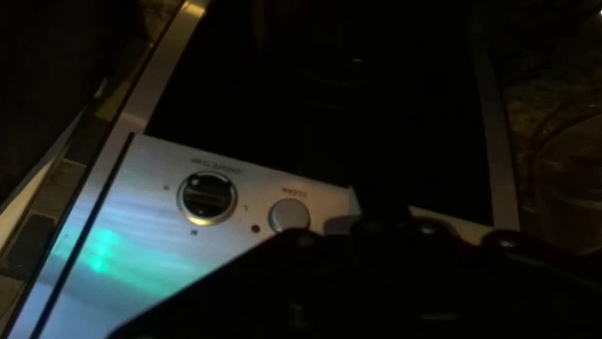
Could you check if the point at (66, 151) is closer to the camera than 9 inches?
No.
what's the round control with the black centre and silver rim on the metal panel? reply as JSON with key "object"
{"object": "knob"}
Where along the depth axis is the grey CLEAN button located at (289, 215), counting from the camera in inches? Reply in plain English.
Estimated at 6.5 inches.
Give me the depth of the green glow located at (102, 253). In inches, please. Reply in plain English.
About 6.0 inches.
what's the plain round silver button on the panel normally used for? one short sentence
It's pressed to start a cleaning function.
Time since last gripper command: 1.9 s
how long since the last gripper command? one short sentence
It has been 1.9 s since the last gripper command.
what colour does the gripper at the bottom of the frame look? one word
Black
